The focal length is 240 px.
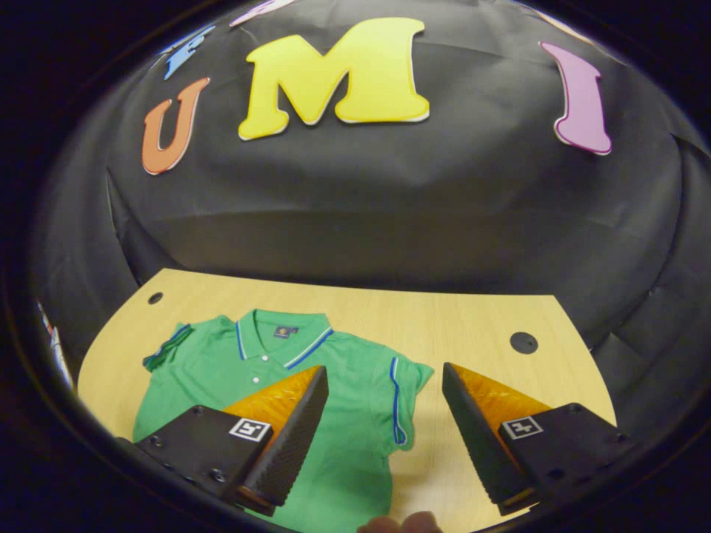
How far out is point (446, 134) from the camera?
0.298m

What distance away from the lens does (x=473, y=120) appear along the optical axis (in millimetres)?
272

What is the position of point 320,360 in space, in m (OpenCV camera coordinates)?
(-0.056, 0.160, 0.333)

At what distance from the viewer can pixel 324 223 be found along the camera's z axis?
1.414ft

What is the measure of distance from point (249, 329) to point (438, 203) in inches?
16.11

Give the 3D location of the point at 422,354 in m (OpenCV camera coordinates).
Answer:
(0.099, 0.153, 0.328)

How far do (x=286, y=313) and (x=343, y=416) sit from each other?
242 millimetres

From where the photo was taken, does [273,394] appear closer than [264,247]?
Yes

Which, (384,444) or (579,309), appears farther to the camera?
(579,309)

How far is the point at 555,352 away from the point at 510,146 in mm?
400

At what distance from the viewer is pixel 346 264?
48.1 cm

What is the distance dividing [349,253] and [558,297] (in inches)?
19.99

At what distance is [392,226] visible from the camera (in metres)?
0.409

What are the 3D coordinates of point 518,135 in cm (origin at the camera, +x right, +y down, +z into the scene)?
(25.3, -24.8, 26.0)

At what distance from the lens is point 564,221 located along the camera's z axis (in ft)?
1.040

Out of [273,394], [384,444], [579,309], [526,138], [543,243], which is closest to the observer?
[273,394]

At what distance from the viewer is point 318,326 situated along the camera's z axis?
38.7 centimetres

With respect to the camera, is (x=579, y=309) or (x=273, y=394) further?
(x=579, y=309)

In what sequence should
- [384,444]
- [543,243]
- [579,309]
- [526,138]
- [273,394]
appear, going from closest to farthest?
[273,394] → [384,444] → [526,138] → [543,243] → [579,309]

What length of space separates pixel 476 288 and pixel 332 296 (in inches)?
12.08

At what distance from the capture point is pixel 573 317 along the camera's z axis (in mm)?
421

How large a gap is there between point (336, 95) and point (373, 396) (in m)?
0.516

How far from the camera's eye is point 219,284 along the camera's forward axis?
1.736 ft
